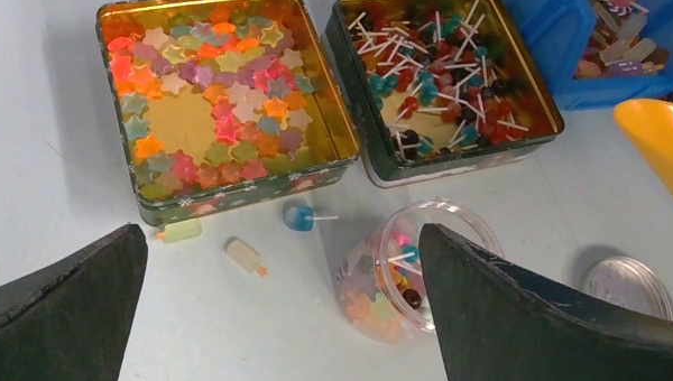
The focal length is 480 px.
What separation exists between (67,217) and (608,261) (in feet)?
1.512

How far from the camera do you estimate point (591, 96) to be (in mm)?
477

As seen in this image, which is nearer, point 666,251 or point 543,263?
point 543,263

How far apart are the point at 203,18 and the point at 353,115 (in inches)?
6.18

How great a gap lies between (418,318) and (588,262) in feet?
0.721

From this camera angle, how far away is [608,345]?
0.066 meters

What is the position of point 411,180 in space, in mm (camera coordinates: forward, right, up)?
(431, 64, 9)

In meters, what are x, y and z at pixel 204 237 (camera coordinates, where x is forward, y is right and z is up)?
(0.364, -0.102, -0.036)

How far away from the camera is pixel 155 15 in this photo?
0.382 metres

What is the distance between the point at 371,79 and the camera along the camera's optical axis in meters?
0.448

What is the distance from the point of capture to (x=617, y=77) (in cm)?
47.9

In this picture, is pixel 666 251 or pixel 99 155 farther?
pixel 666 251

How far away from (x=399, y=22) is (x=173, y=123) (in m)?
0.247

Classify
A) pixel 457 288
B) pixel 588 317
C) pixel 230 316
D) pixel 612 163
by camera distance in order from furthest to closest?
pixel 612 163 > pixel 230 316 > pixel 457 288 > pixel 588 317

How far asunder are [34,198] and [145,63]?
0.457ft

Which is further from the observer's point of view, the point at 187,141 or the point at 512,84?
the point at 512,84

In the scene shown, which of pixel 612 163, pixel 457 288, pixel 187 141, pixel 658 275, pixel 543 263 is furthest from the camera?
pixel 612 163

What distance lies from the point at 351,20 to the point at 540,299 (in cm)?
40.7

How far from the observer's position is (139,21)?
380mm

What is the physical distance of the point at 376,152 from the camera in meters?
0.404

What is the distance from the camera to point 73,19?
0.395 m

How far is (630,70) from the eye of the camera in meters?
0.496

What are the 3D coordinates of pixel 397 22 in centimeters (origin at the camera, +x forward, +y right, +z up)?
(48.1, 5.9, 16.6)
